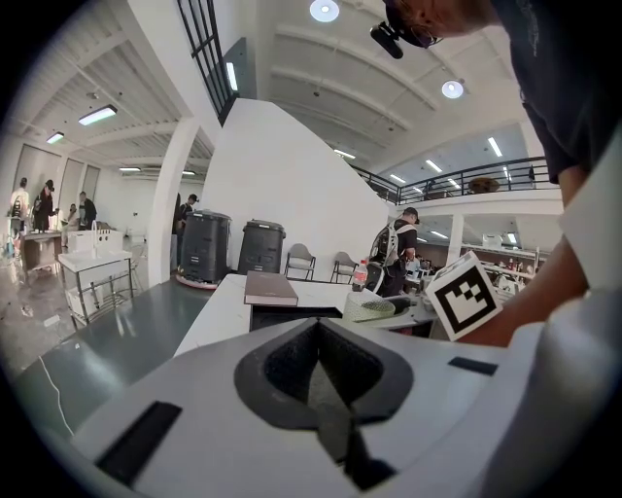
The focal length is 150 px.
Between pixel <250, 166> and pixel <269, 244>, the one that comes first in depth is pixel <269, 244>.
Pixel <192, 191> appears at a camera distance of 3.77 meters.
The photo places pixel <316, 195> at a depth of 2.72 meters.
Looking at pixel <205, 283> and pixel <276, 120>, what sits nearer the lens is pixel <205, 283>.
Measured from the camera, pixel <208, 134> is 1.71 meters away.
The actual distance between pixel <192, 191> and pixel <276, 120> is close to 3.52 meters.
